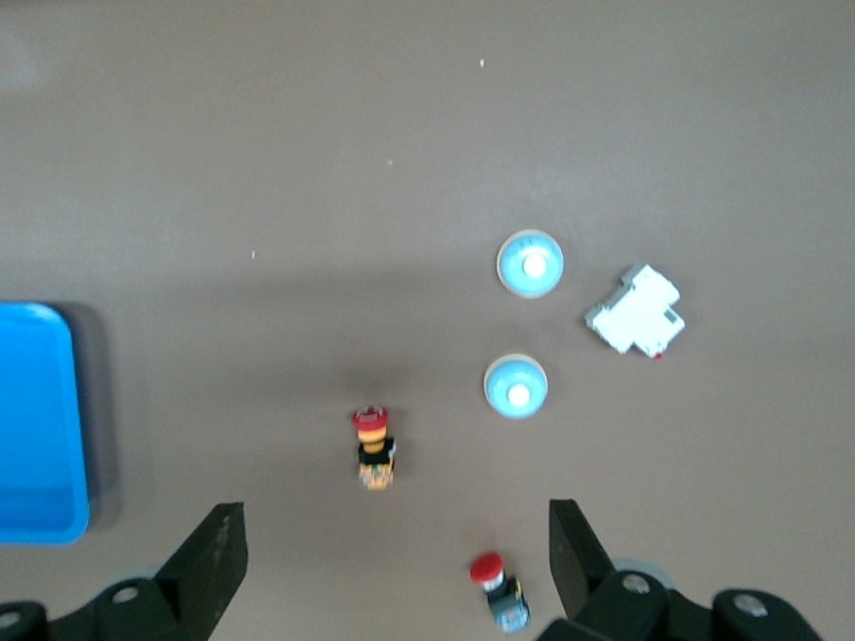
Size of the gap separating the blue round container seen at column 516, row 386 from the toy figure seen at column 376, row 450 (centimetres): 10
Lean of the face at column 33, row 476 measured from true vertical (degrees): 90
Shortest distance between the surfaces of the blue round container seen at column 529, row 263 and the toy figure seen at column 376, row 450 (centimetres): 17
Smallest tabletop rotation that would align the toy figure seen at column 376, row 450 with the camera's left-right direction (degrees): 83
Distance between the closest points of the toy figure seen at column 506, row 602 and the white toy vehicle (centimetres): 25
